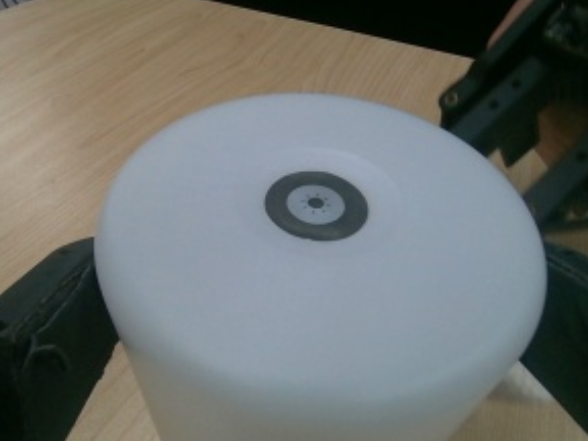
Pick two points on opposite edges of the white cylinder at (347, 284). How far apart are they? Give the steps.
Physical size ≈ 6.4 cm
Opposite edges: (101, 284), (544, 284)
Size in the image = 544 − 101 = 443 px
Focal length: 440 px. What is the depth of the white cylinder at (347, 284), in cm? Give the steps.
Depth = focal length × physical size ÷ size in the image = 440 × 6.4 ÷ 443 = 6.4 cm
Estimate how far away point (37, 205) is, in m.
0.253
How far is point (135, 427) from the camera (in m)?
0.170
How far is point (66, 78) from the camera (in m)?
0.356
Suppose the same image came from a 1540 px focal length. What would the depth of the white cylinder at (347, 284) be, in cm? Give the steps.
Depth = focal length × physical size ÷ size in the image = 1540 × 6.4 ÷ 443 = 22.2 cm
